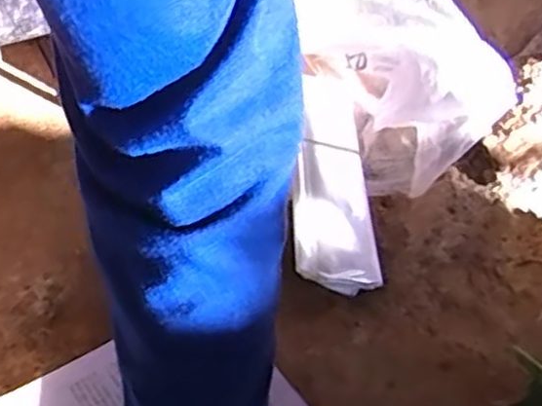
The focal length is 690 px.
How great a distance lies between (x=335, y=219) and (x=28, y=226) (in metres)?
0.277

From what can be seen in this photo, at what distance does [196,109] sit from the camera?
0.255 metres

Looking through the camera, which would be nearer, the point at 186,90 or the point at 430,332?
the point at 186,90

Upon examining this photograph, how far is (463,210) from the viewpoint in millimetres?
687

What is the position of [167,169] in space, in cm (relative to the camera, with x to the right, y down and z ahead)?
(-4.7, -1.4, 29.8)

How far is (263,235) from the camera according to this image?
0.294 m

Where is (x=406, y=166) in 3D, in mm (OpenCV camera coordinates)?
(122, -33, 689)

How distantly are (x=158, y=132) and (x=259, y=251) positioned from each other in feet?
0.226

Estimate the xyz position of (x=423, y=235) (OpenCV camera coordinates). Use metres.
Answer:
(0.135, 0.031, 0.667)

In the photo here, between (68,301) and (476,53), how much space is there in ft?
1.346

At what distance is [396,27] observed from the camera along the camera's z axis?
65.9 centimetres

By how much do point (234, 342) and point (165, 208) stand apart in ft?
0.228

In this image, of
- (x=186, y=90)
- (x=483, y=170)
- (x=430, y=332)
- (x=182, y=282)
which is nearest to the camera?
(x=186, y=90)

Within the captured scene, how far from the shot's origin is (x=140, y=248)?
0.291 metres

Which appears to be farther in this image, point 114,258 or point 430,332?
point 430,332

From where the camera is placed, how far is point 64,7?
0.230m

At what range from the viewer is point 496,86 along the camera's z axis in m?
0.651

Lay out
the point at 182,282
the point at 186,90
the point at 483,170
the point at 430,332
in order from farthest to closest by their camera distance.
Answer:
the point at 483,170 → the point at 430,332 → the point at 182,282 → the point at 186,90

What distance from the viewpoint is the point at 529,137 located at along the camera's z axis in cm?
68.7

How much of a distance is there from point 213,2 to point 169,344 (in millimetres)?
145

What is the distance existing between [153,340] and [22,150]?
0.390 meters

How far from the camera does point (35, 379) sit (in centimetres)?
49.7
